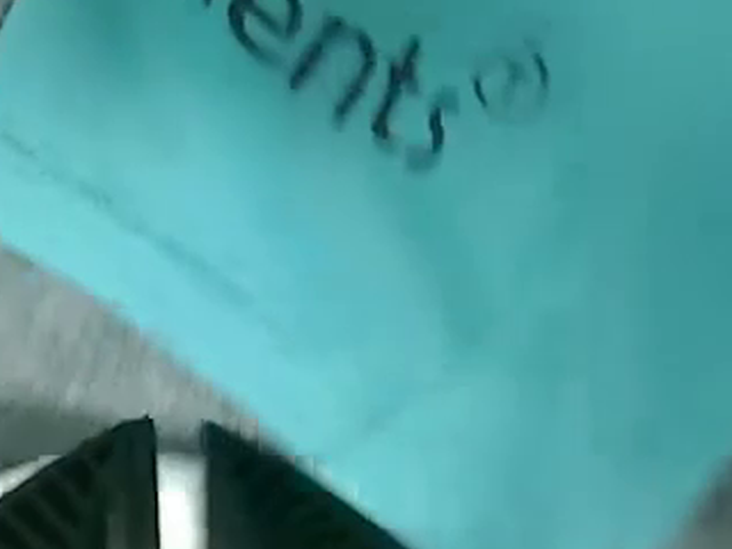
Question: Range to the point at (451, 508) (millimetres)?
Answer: The depth is 209 mm.

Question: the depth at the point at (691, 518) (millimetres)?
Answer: 210 mm.

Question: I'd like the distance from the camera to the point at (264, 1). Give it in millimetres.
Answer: Close to 183 mm.

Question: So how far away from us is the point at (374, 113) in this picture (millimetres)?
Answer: Roughly 189 mm from the viewpoint.

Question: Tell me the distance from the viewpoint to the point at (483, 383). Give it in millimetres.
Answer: Approximately 203 mm.

